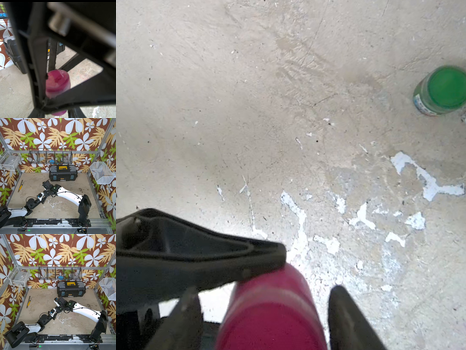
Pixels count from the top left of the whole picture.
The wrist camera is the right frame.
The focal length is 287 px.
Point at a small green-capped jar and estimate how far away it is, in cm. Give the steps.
Position in the image: (444, 90)
Edge pixels: (434, 70), (450, 112)
Apparent size = sqrt((450 - 434)^2 + (112 - 70)^2) = 45 px
Physical size ≈ 3.3 cm
Distance from the camera = focal length * physical size / apparent size = 287 * 3.3 / 45 = 21.0 cm
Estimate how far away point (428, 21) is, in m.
0.261
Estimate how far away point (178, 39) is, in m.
0.308
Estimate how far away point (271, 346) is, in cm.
8.0
